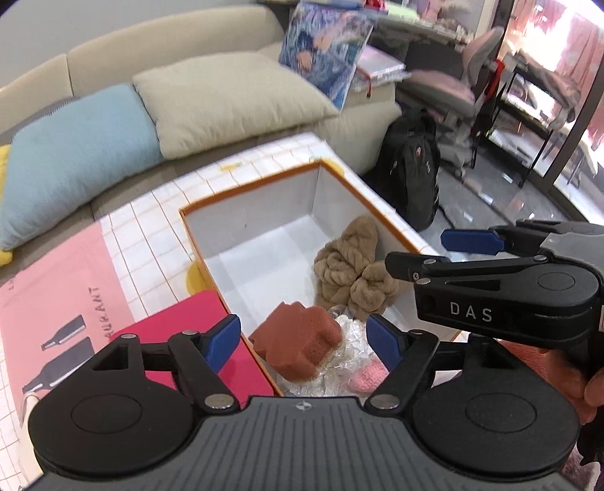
- true distance the surface at column 263, row 133 to the surface at column 333, row 241 (meters): 0.364
- range the surface at column 98, row 433 to the surface at column 202, row 26 (meters): 1.352
- the surface at column 333, row 241 or the surface at column 98, row 433 in front: surface at column 98, row 433
- camera-to-surface at column 396, row 187 distance (meters): 0.878
- camera-nearest of the surface at column 425, row 83 and the surface at column 263, row 133: surface at column 263, row 133
- far object the surface at column 526, row 181 vs the surface at column 202, row 26: surface at column 526, row 181
